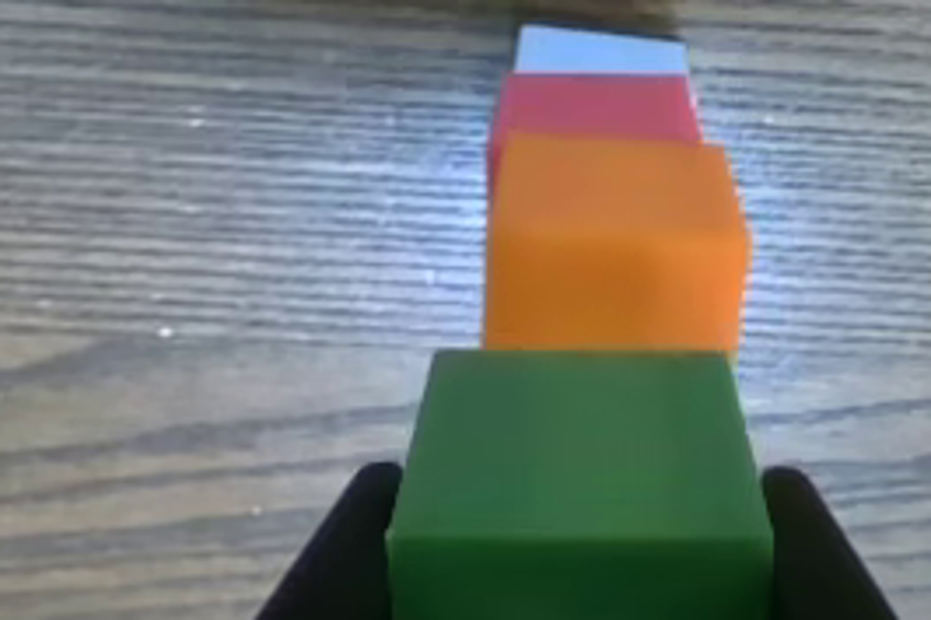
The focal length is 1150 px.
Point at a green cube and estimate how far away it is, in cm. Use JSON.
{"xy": [582, 530], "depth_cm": 8.0}
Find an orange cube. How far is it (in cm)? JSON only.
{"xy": [621, 232], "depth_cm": 11.5}
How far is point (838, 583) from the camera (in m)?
0.081
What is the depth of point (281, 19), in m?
0.182
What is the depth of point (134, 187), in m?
0.193
